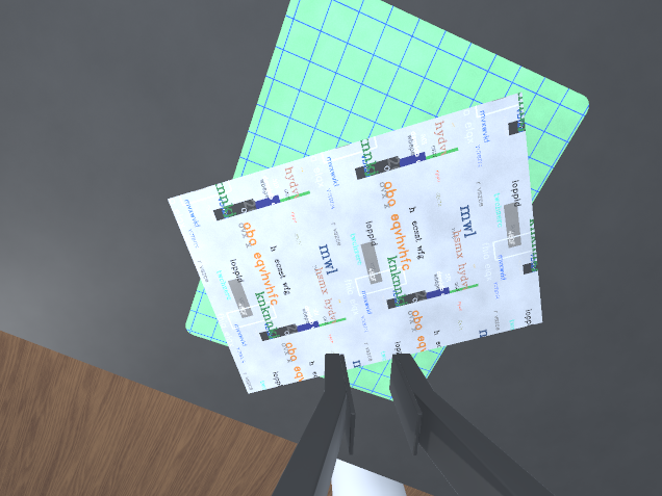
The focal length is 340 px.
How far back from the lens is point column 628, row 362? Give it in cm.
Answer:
36.6 centimeters.
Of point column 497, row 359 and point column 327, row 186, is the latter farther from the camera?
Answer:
no
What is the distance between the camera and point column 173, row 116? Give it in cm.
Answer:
Maybe 26.1 centimeters.
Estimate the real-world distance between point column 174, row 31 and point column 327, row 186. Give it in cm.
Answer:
They're about 16.3 centimeters apart.
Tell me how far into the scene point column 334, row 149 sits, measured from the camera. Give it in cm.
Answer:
Around 27.9 centimeters.
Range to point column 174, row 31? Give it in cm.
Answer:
Around 24.4 centimeters.
